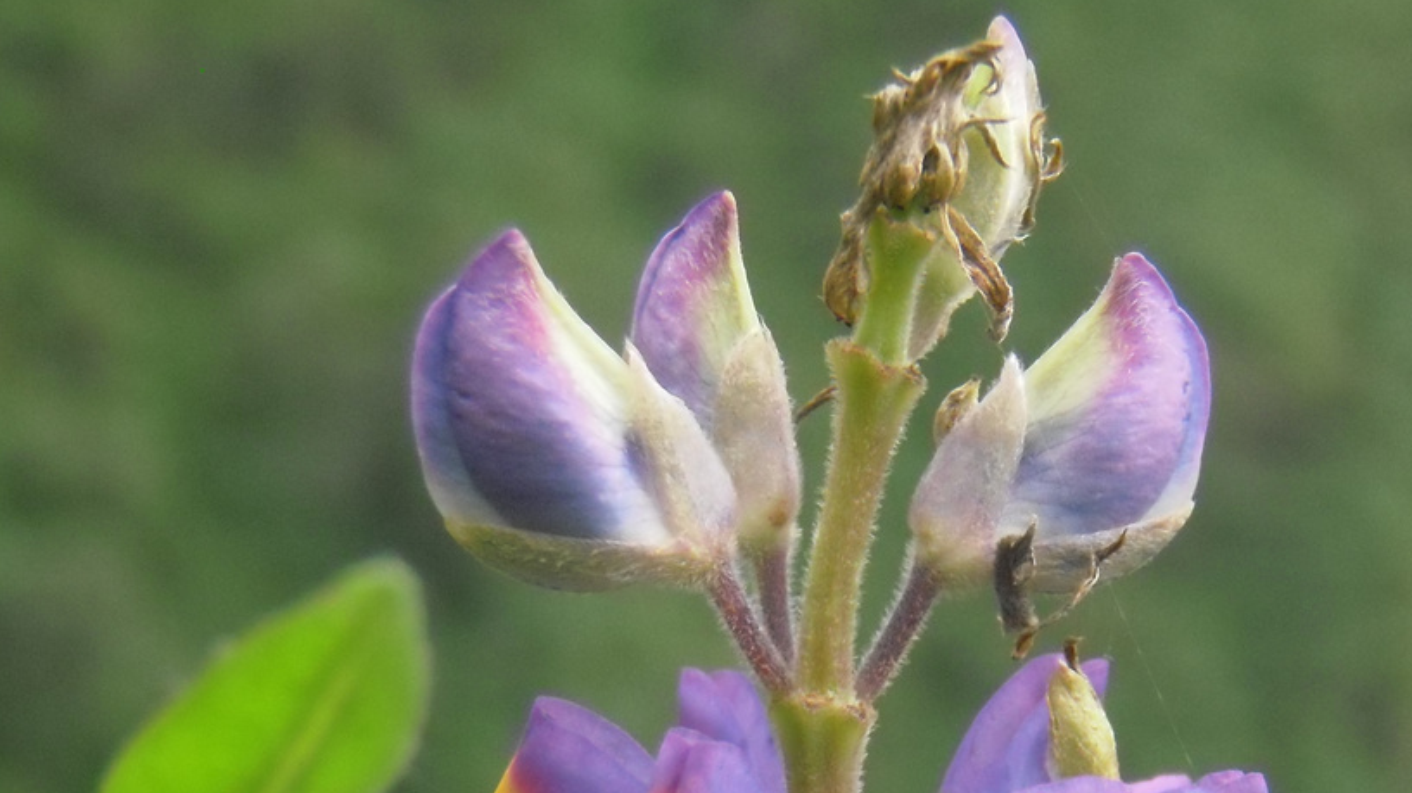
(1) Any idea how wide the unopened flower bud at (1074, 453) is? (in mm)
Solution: About 11mm.
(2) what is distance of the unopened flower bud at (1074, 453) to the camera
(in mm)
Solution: About 150mm.
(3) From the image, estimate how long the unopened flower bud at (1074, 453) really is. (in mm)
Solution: About 17mm.
